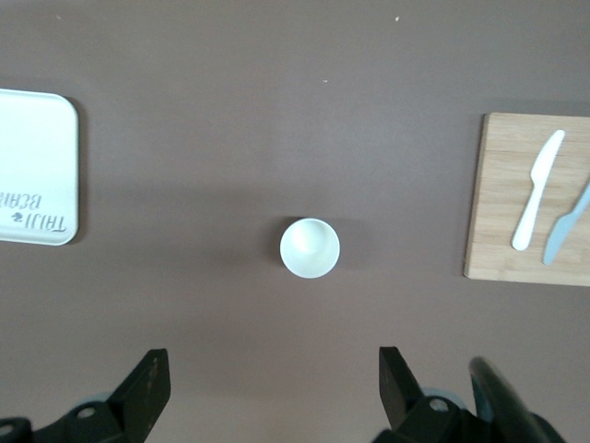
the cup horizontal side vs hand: right
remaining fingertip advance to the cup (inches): 11.9
